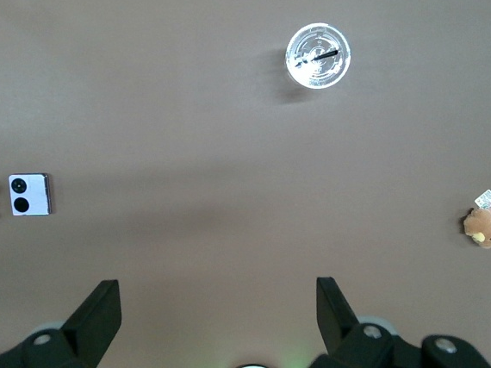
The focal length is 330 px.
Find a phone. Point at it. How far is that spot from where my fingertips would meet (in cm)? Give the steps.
Where the fingertips would meet: pixel (218, 283), depth ≈ 16.4 cm
Phone: pixel (28, 189), depth ≈ 67.4 cm
Forward = object depth - fingertip depth = 67.4 - 16.4 = 51.0 cm
Right of the fingertips ≈ -42.1 cm
Down from the fingertips ≈ -0.5 cm
Distance = sqrt(forward^2 + right^2 + down^2) = sqrt(51.0^2 + (-42.1)^2 + (-0.5)^2) = 66.1 cm
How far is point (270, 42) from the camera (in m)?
0.637
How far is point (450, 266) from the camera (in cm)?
69.3
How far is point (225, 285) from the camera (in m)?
0.713
